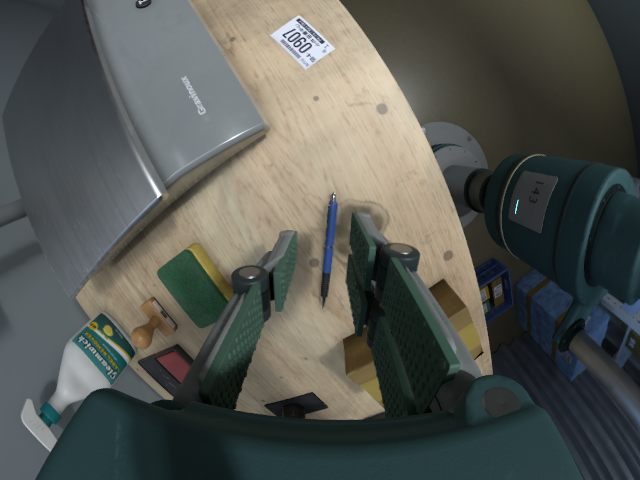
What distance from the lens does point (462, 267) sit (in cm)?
29.1

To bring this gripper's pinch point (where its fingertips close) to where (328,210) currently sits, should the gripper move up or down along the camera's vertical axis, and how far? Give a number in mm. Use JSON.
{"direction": "up", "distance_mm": 45}

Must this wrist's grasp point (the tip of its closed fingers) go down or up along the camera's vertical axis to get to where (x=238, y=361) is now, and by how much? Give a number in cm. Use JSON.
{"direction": "down", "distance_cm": 3.2}

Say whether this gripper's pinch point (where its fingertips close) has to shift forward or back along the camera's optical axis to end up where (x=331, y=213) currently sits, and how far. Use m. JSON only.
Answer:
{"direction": "forward", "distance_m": 0.085}

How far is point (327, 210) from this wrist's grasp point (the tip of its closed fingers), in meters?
0.096

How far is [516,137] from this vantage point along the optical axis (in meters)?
1.023

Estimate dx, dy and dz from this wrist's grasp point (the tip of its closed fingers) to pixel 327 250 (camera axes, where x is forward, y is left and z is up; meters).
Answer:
(0.099, -0.006, 0.003)

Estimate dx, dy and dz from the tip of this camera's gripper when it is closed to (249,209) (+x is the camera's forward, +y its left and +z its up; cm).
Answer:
(9.4, 8.0, 4.8)

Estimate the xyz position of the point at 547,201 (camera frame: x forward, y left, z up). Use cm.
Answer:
(34.4, -44.2, 7.5)

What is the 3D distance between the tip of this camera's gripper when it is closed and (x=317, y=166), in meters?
0.120

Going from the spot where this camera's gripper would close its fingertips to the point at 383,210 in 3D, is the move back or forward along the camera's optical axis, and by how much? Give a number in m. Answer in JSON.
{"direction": "forward", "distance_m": 0.093}

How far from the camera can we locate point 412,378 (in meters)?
0.072

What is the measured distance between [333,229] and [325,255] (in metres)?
0.031

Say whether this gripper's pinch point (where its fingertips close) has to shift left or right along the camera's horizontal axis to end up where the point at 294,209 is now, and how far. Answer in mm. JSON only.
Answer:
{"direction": "left", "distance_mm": 29}

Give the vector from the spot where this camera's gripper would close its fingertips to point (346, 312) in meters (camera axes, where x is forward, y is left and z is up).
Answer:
(0.137, -0.032, -0.078)

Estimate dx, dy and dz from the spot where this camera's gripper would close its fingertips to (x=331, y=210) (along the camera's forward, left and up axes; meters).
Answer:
(0.084, -0.010, 0.045)

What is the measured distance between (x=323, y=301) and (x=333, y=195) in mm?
127

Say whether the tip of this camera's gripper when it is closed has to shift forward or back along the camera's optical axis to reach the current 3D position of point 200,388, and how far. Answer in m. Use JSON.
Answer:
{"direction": "back", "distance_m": 0.116}

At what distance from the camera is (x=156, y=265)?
0.295 m
